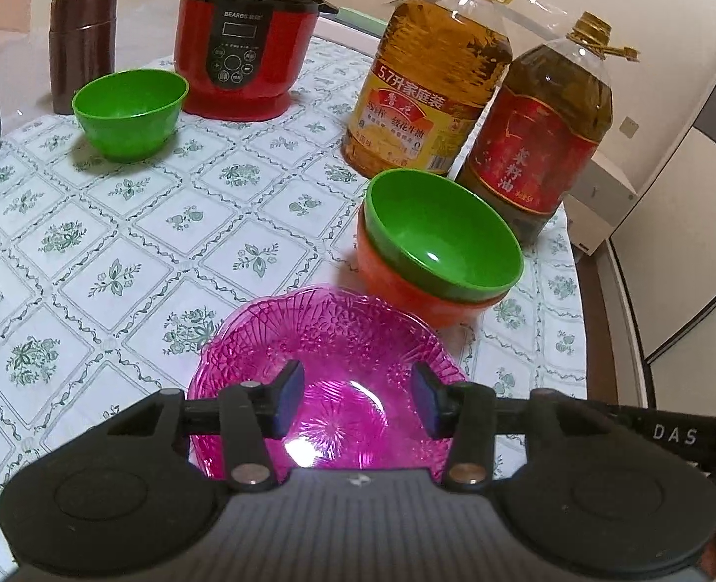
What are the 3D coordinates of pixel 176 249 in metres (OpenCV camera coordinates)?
(-0.165, -0.037, 0.308)

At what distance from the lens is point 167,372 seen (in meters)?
0.24

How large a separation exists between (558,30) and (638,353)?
4.655 feet

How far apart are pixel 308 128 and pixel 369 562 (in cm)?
58.1

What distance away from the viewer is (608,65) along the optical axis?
1.19 metres

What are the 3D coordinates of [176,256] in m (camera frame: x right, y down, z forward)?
(-0.163, -0.030, 0.303)

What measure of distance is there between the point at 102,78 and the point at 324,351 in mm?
446

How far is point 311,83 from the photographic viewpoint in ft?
2.15

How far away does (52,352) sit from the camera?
0.20 metres

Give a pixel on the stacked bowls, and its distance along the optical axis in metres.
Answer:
[443,256], 0.369 metres

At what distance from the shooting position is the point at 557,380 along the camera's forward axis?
35.9cm

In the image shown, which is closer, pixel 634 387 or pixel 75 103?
pixel 75 103

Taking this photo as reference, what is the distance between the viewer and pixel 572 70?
32.3cm

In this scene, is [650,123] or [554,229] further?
[650,123]

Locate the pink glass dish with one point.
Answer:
(319, 360)

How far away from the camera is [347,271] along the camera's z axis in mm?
363

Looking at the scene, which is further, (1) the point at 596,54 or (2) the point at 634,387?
(2) the point at 634,387

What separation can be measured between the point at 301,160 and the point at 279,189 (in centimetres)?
7.7

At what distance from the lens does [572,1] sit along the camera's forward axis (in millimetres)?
1065
